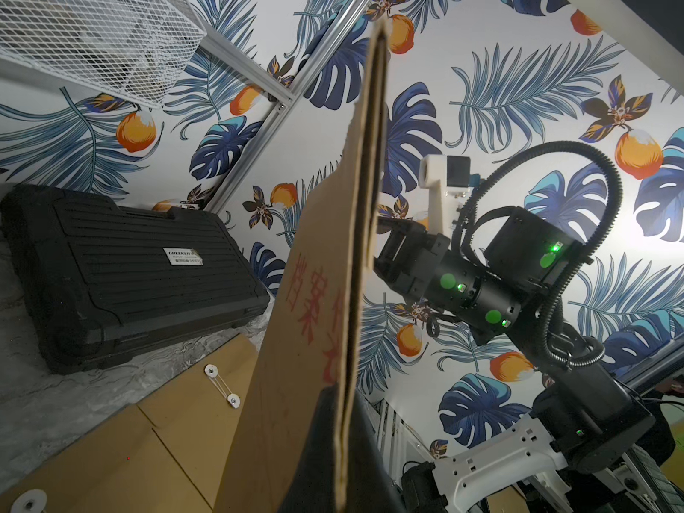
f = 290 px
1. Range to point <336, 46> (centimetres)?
About 73.1 centimetres.
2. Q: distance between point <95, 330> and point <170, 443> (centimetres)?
The distance is about 17.6 centimetres.
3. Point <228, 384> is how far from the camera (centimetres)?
The depth is 52.8 centimetres.
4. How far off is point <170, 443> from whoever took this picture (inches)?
Its depth is about 15.9 inches.
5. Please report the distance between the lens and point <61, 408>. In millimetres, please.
Estimated at 348 millimetres.
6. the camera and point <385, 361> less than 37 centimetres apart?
No
